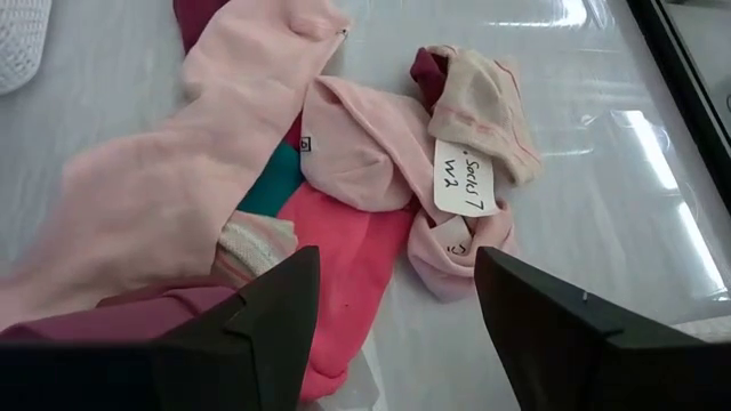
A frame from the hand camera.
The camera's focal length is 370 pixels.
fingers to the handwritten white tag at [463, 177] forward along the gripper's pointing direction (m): 0.095
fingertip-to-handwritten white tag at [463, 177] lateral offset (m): 0.042 to the right
